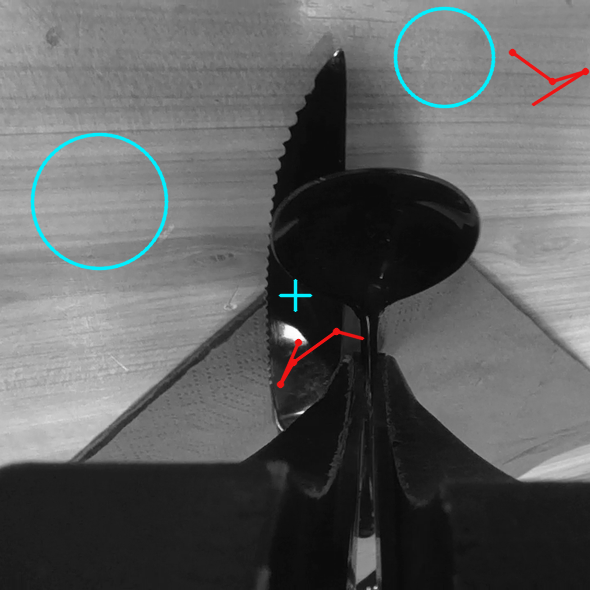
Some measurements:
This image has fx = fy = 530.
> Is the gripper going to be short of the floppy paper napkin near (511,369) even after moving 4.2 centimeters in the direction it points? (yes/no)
no
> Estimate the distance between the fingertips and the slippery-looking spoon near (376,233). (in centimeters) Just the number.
5.4
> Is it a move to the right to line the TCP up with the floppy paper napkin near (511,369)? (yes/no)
yes
